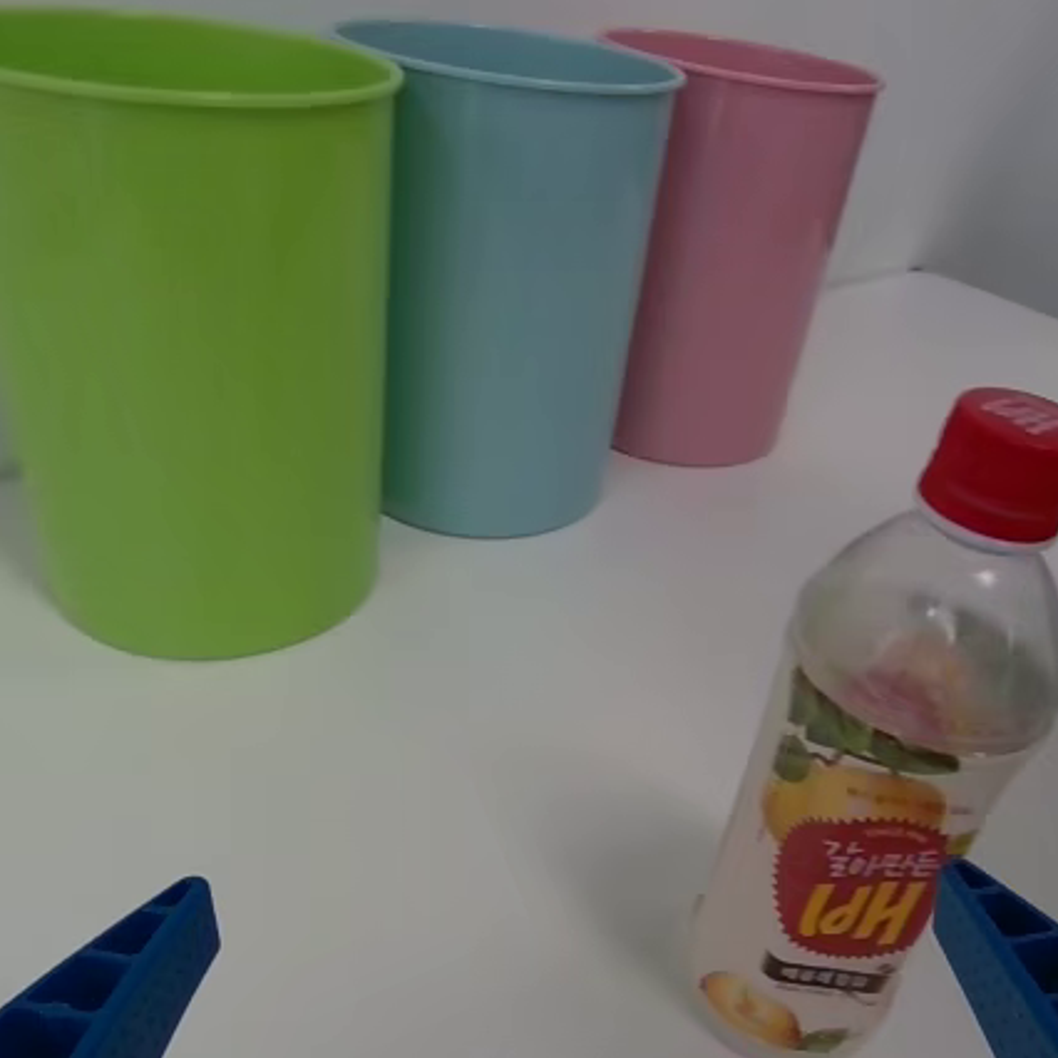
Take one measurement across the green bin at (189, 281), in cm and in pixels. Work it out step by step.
Physical span ≈ 26.8 cm
Edges: (163, 654), (198, 21)
Span in the image = √((198 − 163)² + (654 − 21)²) = 634 px
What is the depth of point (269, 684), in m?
0.415
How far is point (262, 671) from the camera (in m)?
0.422
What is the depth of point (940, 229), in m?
1.046
